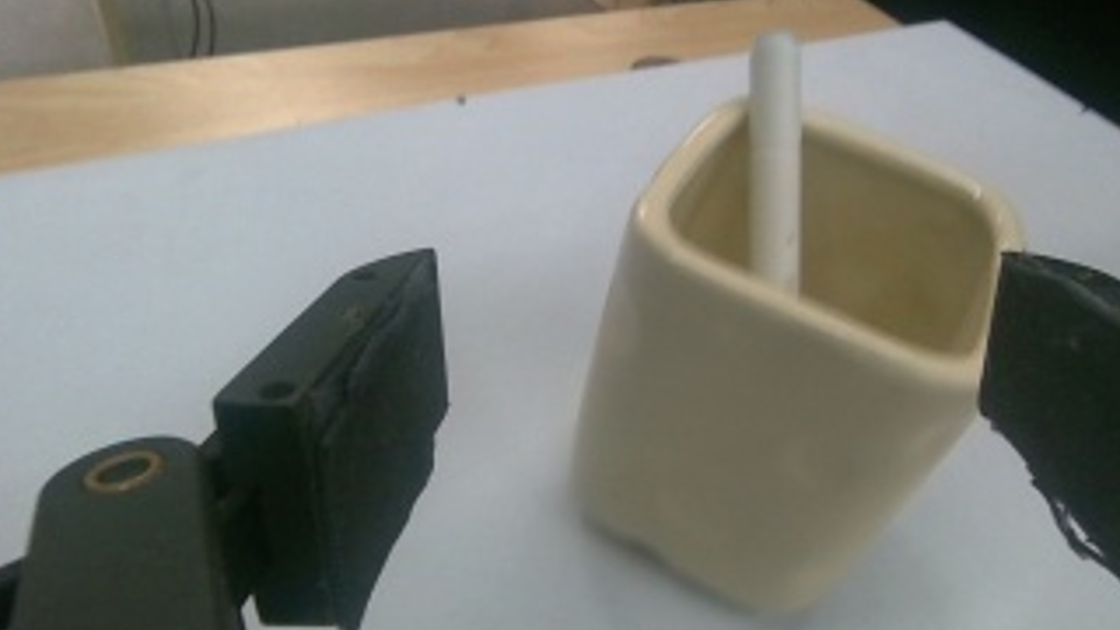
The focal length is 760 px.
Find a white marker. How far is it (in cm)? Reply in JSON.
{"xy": [775, 54], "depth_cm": 18.7}
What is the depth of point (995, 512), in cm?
25.6
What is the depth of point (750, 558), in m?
0.19
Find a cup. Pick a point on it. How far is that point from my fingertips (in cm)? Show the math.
Where the fingertips would meet: at (705, 300), depth ≈ 11.2 cm
Cup: at (778, 404), depth ≈ 15.6 cm
Ahead = object depth - fingertip depth = 15.6 - 11.2 = 4.4 cm
Right of the fingertips ≈ 1.9 cm
Down from the fingertips ≈ 2.2 cm
Total distance = sqrt(ahead^2 + right^2 + down^2) = sqrt(4.4^2 + 1.9^2 + 2.2^2) = 5.3 cm
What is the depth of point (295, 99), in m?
0.38
